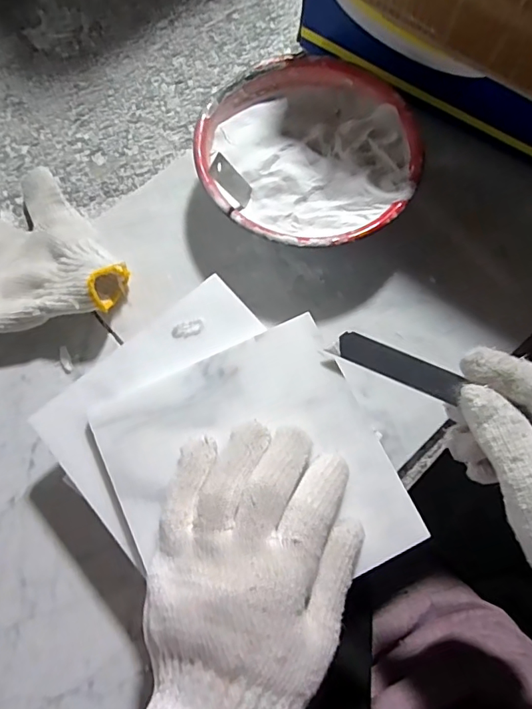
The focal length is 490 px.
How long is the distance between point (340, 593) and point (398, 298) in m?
0.224

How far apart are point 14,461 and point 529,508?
323 millimetres

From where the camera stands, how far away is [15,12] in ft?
1.561

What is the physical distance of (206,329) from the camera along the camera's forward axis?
323mm

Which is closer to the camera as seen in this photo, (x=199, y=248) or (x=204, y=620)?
(x=204, y=620)

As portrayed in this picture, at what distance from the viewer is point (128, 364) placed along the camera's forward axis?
318 millimetres

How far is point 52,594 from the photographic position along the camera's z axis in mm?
323

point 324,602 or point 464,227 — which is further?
point 464,227

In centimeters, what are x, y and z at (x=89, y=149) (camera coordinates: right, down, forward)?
(-15.5, -17.9, 43.1)

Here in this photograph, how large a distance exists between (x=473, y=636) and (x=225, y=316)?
354 mm

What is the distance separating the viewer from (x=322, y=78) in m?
0.397

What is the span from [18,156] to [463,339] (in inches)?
15.88

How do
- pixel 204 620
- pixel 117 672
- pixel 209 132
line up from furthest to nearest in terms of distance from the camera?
pixel 209 132, pixel 117 672, pixel 204 620

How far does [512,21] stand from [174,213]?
0.271 meters

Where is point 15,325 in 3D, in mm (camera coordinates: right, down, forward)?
(-177, -20, 347)

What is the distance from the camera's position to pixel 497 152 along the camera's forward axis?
16.41 inches

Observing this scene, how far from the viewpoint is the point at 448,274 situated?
39.3 centimetres

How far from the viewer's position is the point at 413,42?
0.383 meters

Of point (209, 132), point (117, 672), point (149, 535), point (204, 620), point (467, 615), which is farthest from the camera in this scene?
point (467, 615)

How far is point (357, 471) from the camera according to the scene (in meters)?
0.288

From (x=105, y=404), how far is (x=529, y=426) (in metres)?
0.242

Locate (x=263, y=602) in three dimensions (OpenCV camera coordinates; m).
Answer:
(-0.001, 0.112, 0.221)
